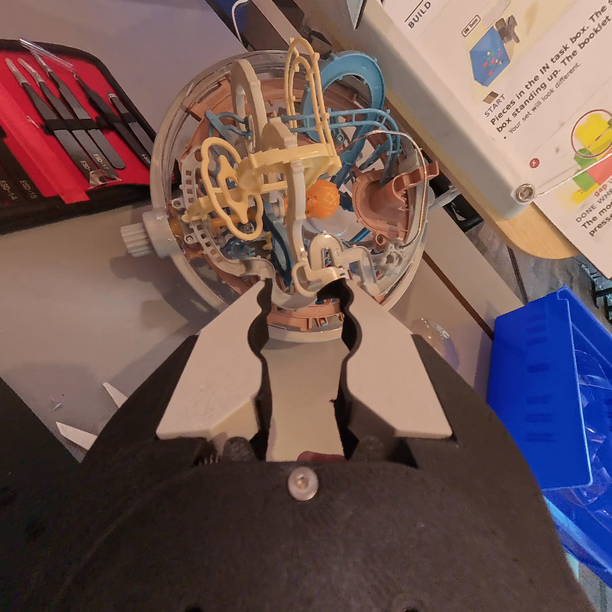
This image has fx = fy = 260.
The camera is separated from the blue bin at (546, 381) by 30.2 cm.
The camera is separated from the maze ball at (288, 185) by 11.7 cm.
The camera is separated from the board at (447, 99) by 16.2 cm.
